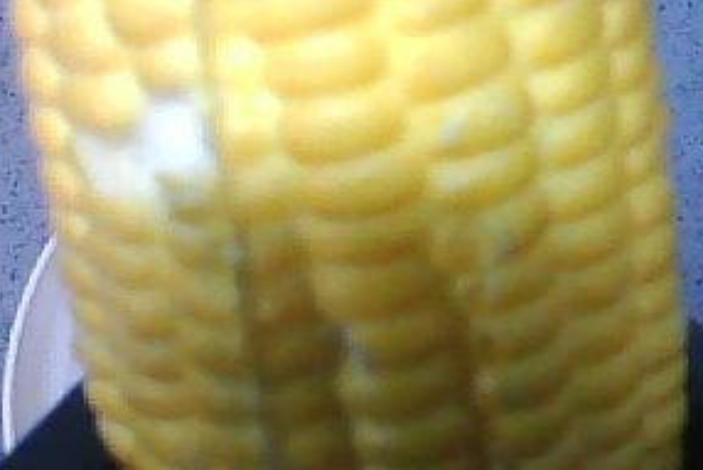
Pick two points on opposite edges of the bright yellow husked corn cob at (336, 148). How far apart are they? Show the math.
Physical size ≈ 4.4 cm
Endpoints: (49, 187), (662, 104)
Size in pixels = √((662 − 49)² + (187 − 104)²) = 619 px
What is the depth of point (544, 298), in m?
0.08
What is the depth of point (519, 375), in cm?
8.4
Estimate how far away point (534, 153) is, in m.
0.08
